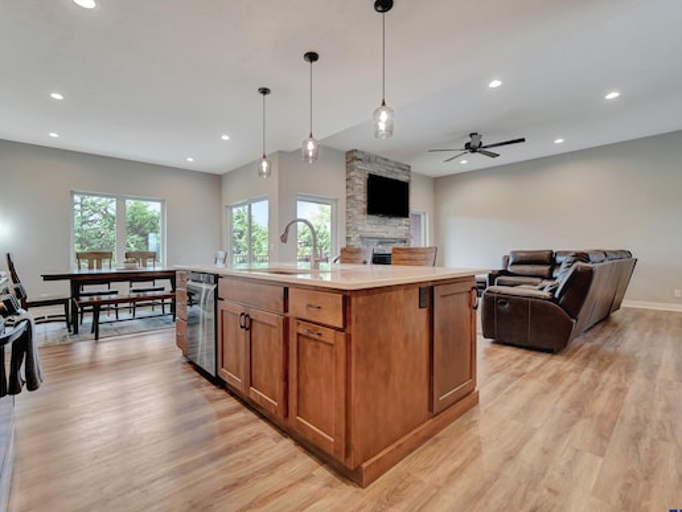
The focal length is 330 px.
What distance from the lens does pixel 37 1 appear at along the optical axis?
2.11 meters

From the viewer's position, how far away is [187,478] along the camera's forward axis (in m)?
1.54

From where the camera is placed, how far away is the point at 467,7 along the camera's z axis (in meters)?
2.27

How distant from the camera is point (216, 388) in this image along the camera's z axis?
2.52 metres

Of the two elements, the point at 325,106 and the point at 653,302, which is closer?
the point at 325,106

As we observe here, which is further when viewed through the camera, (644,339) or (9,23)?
(644,339)

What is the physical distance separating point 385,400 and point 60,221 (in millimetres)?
6306

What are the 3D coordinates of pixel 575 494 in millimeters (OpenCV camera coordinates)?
(1008, 1025, 1488)

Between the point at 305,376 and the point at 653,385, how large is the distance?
8.99 feet

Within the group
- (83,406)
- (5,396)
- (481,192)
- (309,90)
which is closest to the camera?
(5,396)

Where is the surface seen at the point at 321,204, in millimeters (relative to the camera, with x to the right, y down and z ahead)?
(-382, -994, 6351)

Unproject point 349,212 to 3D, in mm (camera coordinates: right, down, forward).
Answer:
(152, -859, 6497)

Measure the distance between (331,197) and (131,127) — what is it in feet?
10.9

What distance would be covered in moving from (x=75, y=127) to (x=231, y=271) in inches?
160

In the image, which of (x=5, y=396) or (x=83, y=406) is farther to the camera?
(x=83, y=406)

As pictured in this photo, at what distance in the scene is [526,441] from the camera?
1889mm

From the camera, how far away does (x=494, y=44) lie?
2.72 meters

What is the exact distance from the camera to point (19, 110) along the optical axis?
150 inches

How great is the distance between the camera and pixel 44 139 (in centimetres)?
491

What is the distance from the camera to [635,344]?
12.2 ft

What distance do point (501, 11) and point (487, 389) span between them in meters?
2.71

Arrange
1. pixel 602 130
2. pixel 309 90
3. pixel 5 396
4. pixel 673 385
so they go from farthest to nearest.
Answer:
pixel 602 130 > pixel 309 90 > pixel 673 385 > pixel 5 396

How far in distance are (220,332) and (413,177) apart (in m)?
6.84
